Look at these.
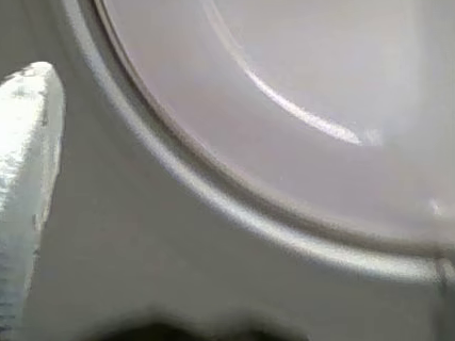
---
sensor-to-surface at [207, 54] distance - 64.0 centimetres
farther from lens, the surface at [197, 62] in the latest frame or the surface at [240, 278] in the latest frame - the surface at [197, 62] in the latest frame
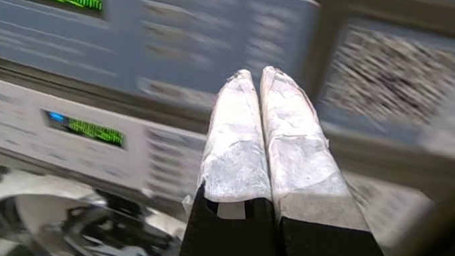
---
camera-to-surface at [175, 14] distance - 23.6 centimetres
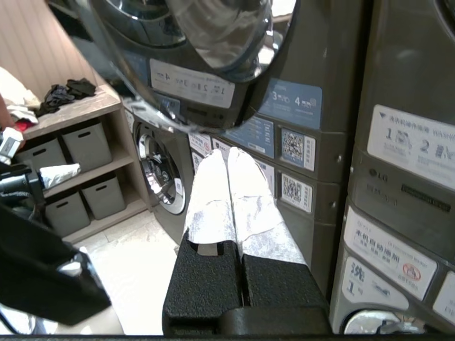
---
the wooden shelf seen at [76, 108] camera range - 177.0 centimetres
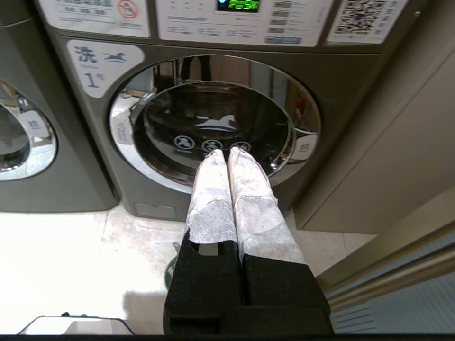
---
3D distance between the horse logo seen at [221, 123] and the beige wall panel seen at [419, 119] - 43.9 centimetres
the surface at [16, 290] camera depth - 105.4 centimetres
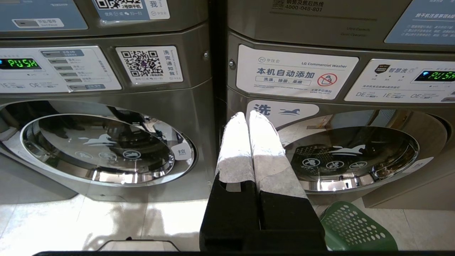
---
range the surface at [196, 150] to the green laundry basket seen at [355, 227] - 75.2 centimetres
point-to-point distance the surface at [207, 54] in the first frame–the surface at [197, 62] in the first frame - 1.1 centimetres
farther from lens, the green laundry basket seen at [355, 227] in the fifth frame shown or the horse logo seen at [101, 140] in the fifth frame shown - the green laundry basket
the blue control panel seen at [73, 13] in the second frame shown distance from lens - 25.2 centimetres
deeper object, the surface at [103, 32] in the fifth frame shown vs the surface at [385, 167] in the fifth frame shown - the surface at [385, 167] in the fifth frame shown
